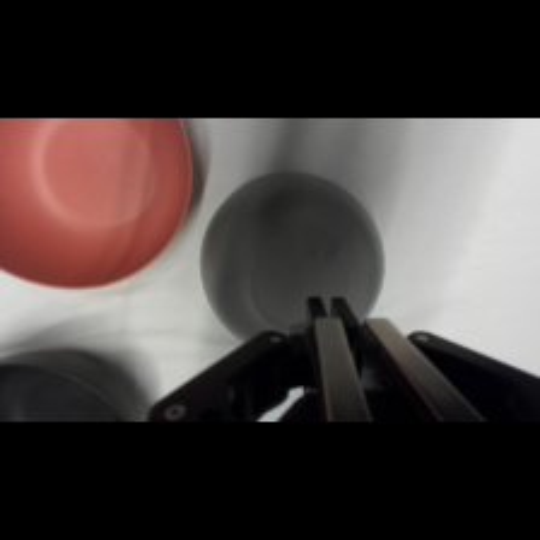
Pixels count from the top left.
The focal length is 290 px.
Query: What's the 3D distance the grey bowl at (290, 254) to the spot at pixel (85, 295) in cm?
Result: 19.5 cm.
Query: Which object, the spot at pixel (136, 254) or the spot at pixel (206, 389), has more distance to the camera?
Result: The spot at pixel (136, 254).
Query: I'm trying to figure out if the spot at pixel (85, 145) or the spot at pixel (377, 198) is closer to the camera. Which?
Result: The spot at pixel (85, 145).
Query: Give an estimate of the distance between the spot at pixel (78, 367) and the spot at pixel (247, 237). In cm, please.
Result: 17.9 cm.
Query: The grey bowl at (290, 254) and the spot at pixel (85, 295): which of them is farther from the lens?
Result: The spot at pixel (85, 295).
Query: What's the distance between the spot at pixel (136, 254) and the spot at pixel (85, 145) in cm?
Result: 10.1 cm.
